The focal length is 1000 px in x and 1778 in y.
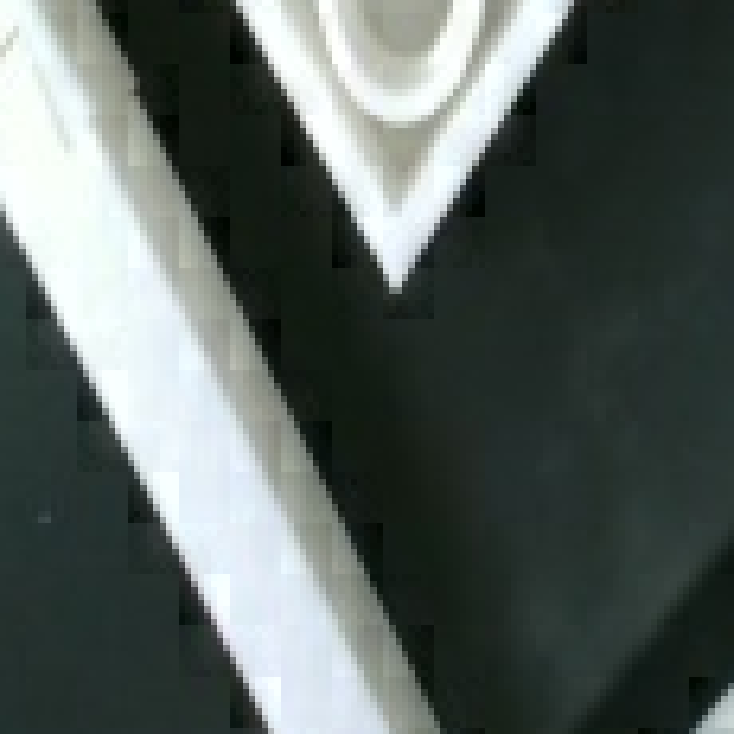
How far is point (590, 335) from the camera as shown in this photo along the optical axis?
0.232m

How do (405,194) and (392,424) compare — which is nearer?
(405,194)

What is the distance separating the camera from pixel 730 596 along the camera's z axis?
0.781 ft

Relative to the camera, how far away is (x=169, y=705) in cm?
25.0

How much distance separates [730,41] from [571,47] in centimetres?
3.6

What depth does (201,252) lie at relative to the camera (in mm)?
228

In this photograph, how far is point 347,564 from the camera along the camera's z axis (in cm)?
23.5

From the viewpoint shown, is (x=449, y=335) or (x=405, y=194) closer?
(x=405, y=194)

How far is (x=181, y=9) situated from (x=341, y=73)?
0.046 m

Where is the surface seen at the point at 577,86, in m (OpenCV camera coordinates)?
(0.047, -0.036, 0.224)

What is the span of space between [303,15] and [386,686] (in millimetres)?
84

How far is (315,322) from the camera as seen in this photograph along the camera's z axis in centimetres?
23.5

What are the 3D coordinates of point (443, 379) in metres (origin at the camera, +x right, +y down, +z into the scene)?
(0.018, 0.002, 0.235)

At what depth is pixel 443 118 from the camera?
207 mm

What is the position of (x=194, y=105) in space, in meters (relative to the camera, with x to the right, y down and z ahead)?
(-0.038, -0.032, 0.231)

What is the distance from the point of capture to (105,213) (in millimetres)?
207

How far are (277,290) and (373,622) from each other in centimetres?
4.8

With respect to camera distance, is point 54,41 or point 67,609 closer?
point 54,41

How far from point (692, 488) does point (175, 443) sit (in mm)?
119

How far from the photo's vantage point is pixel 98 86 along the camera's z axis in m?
0.214

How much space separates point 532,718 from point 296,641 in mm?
65
